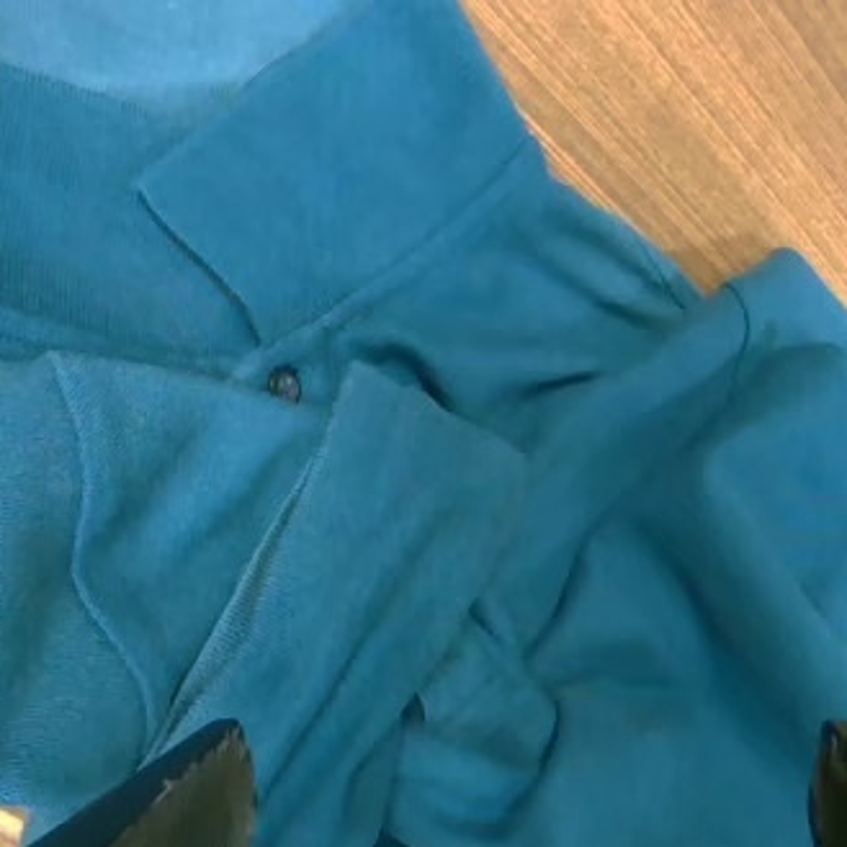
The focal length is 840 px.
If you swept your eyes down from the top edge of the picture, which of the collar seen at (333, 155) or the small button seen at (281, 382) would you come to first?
the collar

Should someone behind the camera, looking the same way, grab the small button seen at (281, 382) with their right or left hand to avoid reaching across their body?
left

